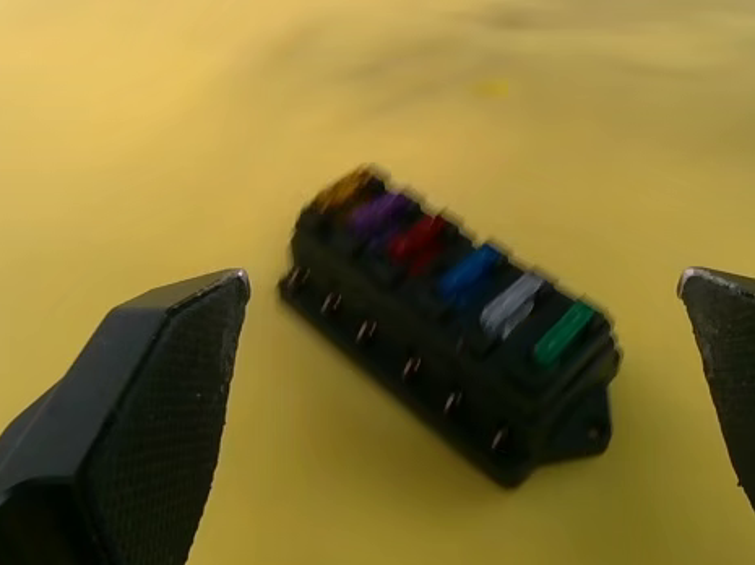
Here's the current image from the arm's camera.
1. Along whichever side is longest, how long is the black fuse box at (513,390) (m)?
0.11
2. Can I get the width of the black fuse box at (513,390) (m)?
0.05
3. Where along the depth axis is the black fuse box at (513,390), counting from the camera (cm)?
16
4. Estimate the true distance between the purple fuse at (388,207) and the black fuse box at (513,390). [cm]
7
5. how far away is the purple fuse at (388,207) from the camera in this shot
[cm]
20
